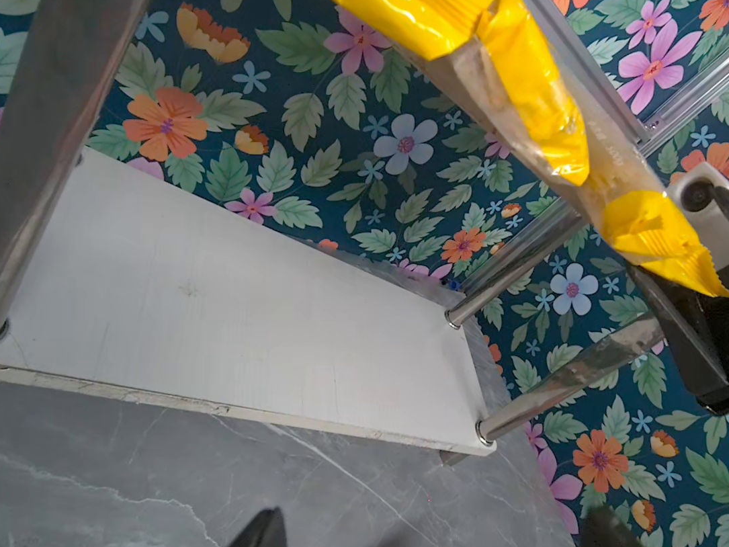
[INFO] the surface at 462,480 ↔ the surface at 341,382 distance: 10 in
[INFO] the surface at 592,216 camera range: 7 in
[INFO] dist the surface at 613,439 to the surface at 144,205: 29 in
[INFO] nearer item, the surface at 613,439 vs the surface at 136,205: The surface at 136,205
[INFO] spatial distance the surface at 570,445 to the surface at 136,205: 29 in
